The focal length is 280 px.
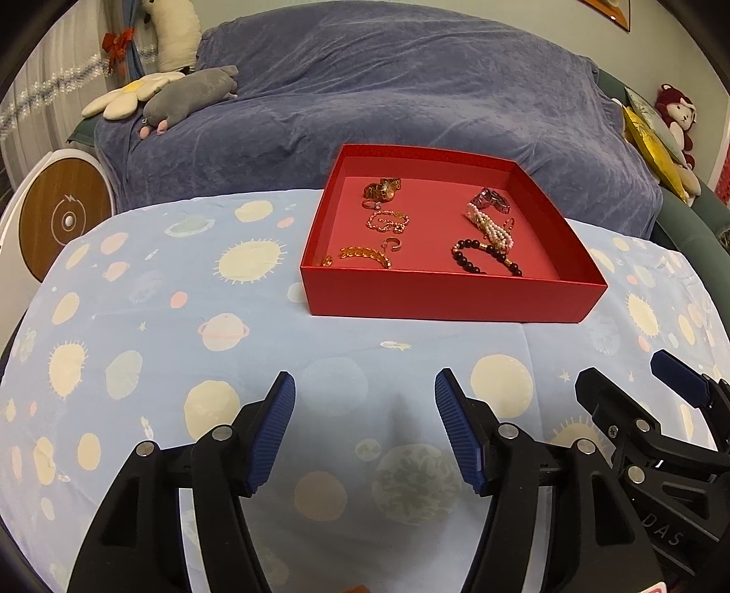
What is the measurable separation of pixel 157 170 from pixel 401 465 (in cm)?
107.1

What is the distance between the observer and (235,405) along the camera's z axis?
0.535 feet

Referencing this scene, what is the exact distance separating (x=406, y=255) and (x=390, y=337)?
0.299 feet

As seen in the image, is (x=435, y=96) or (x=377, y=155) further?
(x=435, y=96)

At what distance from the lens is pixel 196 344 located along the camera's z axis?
0.19 m

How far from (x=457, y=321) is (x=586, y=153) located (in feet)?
3.06

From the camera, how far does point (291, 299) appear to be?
0.22 metres

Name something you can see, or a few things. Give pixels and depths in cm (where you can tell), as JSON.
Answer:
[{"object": "thin gold chain", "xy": [388, 222]}, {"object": "grey plush animal", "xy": [192, 94], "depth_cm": 67.1}, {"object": "silver-and-dark wristwatch", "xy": [492, 201], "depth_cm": 31.5}, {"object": "flat gold link bracelet", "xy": [365, 253]}, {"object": "pink-and-white pearl bracelet", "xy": [491, 228]}, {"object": "small gold ring", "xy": [393, 245]}]

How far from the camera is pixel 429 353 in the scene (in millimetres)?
193

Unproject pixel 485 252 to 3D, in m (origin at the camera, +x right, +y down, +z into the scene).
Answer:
(0.119, -0.054, 0.261)

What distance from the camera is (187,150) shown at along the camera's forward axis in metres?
0.66

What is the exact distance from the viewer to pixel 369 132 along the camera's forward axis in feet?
2.13

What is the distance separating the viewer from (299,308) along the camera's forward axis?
0.705 feet

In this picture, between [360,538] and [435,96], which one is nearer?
[360,538]

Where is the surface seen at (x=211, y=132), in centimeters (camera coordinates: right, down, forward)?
(-47.2, -53.3, 64.6)

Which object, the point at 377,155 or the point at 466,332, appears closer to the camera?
the point at 466,332

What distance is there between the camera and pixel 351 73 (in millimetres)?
805

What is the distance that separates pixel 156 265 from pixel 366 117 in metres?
0.65
